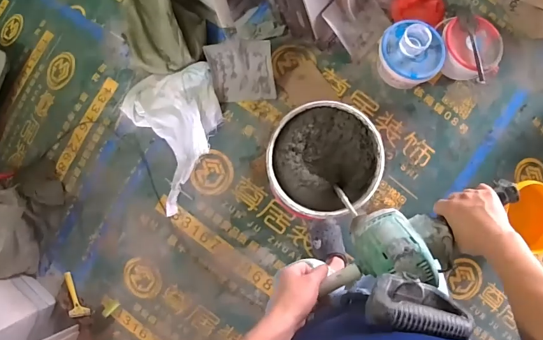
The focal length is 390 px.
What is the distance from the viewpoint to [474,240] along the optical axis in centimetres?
47.2

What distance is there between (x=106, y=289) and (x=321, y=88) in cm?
115.2

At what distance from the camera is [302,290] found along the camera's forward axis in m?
0.526

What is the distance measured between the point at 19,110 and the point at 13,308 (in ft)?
2.787

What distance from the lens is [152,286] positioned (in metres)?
1.392

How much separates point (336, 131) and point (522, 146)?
79.4 centimetres

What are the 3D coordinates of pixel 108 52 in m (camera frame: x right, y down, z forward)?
(-0.666, -0.492, 1.449)

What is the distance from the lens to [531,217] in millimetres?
1140

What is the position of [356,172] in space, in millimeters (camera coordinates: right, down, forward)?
(235, 6, 1074)

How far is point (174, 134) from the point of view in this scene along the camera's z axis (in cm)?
133.5

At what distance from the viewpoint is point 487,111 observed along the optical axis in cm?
126.5

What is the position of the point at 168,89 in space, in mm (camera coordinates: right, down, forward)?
(-367, -293, 1344)

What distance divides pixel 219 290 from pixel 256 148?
20.86 inches

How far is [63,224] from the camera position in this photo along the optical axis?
1.498 metres

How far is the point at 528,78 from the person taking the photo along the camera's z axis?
125.2 cm

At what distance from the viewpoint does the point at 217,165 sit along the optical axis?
1385 millimetres
